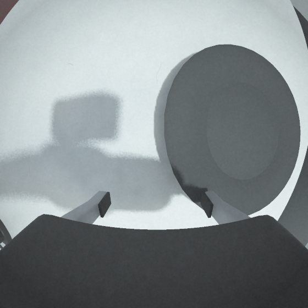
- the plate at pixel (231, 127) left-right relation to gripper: right
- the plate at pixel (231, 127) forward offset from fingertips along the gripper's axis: 18 millimetres
